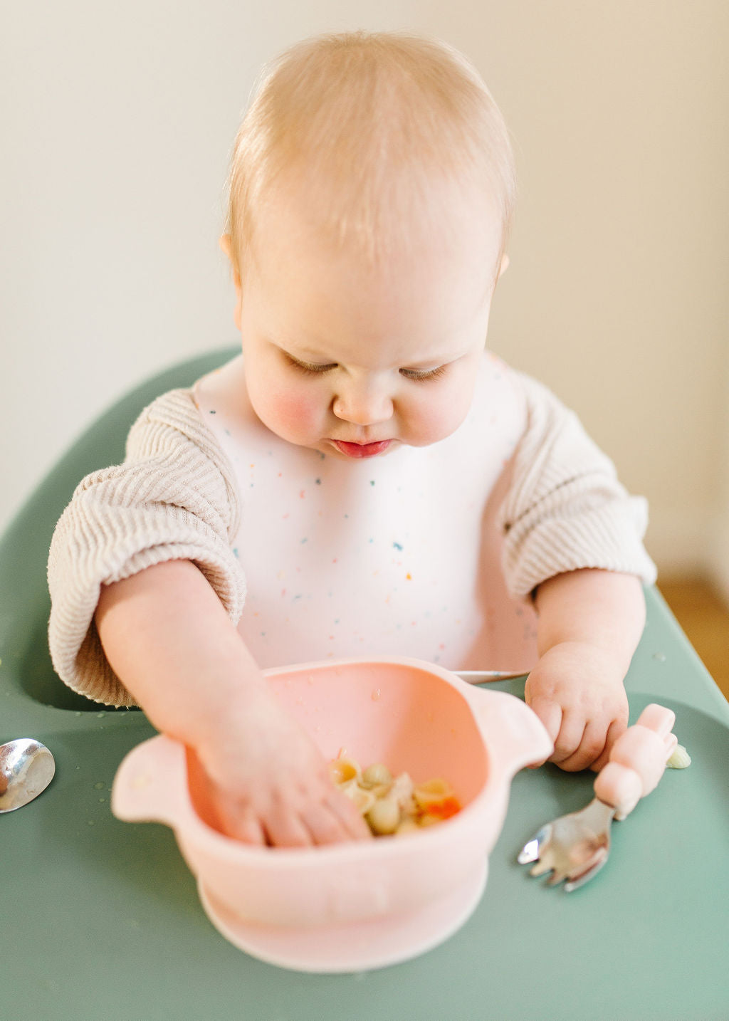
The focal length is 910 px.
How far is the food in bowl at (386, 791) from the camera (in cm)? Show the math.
Edge pixels: (331, 767), (462, 806)
Real size ≈ 7.2 cm
Size in the image = √((462 - 331)² + (806 - 767)²) = 137 px
Distance from the camera = focal length · real size / size in the image = 910 · 7.2 / 137 = 47.8 cm
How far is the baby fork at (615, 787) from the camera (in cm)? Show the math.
Edge pixels: (674, 713), (532, 876)
Real size ≈ 11.5 cm
Size in the image = √((674 - 532)² + (876 - 713)²) = 216 px
Distance from the camera = focal length · real size / size in the image = 910 · 11.5 / 216 = 48.4 cm
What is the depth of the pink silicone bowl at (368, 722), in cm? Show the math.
Edge pixels: (122, 760), (544, 760)
Real size ≈ 18.5 cm
Size in the image = 544 - 122 = 422 px
Distance from the camera = focal length · real size / size in the image = 910 · 18.5 / 422 = 39.9 cm
